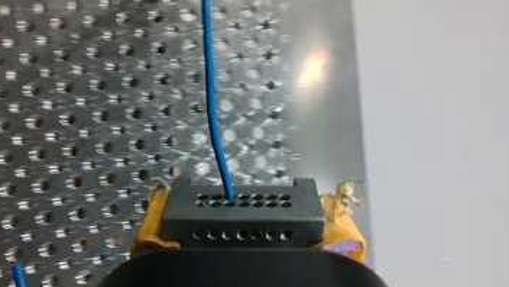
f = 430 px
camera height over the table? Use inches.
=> Approx. 11.3 in.
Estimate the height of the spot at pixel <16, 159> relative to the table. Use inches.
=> Approx. 0.0 in.
